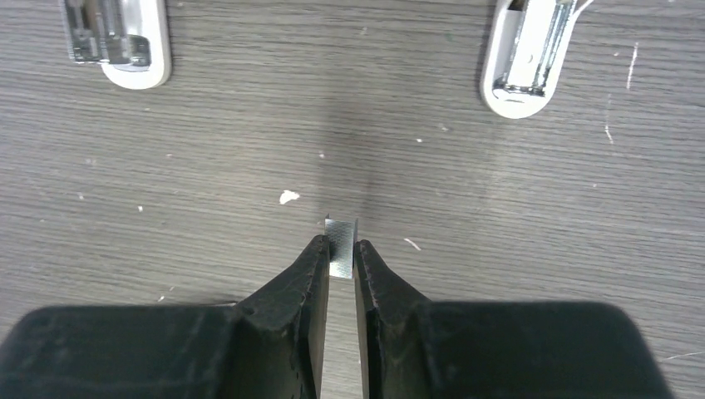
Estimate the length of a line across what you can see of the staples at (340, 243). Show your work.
True size ≈ 2.4 cm
Endpoints: (340, 221), (340, 278)
Size in pixels = 278 − 221 = 57 px
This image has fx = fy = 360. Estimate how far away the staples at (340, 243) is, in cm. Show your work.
Distance from the camera = focal length × true size / size in pixels = 360 × 2.4 / 57 = 15.2 cm
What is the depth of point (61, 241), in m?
0.20
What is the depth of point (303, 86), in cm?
15.8
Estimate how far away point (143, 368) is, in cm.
3.0
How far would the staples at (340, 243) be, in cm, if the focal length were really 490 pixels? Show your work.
Distance from the camera = focal length × true size / size in pixels = 490 × 2.4 / 57 = 20.6 cm
